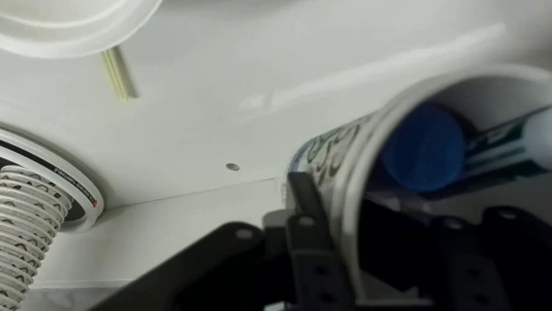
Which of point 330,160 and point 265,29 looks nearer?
point 330,160

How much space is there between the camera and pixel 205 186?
1.629 feet

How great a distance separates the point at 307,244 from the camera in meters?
0.11

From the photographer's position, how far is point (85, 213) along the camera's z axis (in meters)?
0.54

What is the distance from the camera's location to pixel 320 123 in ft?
1.22

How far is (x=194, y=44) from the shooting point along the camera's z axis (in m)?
0.32

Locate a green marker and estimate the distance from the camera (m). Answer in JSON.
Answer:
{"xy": [543, 139], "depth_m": 0.134}

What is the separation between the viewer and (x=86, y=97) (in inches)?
15.53

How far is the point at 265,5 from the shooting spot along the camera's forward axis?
0.916 feet

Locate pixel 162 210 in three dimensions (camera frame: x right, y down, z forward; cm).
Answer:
(-13.7, 6.6, 53.2)

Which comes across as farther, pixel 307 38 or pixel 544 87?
pixel 307 38

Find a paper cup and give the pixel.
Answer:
(344, 154)

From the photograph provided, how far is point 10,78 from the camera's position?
390 millimetres

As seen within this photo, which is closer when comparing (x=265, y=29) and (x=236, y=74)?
(x=265, y=29)

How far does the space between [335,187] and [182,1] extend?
0.20m

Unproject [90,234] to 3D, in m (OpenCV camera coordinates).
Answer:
(-0.255, 0.108, 0.597)

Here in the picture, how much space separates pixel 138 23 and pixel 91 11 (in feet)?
0.10

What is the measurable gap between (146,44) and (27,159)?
0.23 meters

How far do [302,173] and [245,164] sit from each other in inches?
11.09
